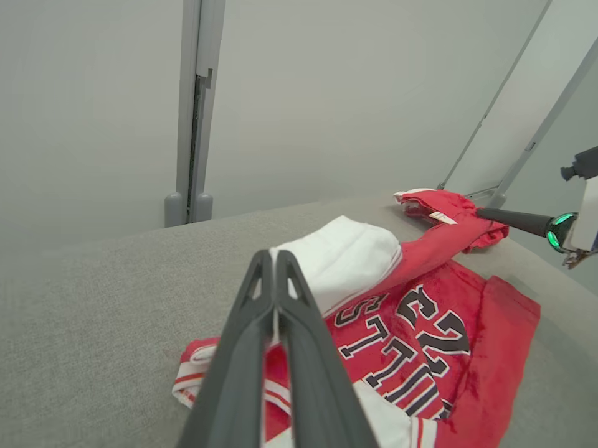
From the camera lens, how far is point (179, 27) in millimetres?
492

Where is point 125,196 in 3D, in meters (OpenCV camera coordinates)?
(-0.349, -0.056, 0.593)

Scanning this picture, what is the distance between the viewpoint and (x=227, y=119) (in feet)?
2.04

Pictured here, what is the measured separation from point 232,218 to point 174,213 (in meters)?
0.30

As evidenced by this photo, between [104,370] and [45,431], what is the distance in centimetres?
4.7

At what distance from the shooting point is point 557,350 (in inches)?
15.16

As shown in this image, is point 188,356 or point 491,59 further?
point 491,59

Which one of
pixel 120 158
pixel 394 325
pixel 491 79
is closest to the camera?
pixel 394 325

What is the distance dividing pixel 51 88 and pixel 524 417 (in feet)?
2.36

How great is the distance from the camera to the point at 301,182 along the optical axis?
2.789 ft

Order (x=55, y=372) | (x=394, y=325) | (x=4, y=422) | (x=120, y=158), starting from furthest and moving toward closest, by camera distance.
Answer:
(x=120, y=158), (x=394, y=325), (x=55, y=372), (x=4, y=422)

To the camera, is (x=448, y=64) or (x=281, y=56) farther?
(x=448, y=64)

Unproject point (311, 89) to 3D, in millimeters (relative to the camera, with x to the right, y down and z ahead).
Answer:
(28, -301, 699)

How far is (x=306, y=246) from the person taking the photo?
18.2 cm

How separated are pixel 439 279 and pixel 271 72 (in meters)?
0.50

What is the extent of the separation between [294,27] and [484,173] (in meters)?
0.99

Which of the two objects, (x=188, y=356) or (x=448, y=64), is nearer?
(x=188, y=356)

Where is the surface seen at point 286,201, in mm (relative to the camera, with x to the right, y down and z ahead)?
(-37, -63, 858)

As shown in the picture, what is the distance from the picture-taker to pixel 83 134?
19.22 inches

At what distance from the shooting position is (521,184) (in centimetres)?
110.3

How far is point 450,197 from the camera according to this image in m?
0.55

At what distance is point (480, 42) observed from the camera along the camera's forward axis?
93.3 centimetres

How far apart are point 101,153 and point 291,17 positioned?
43.1cm
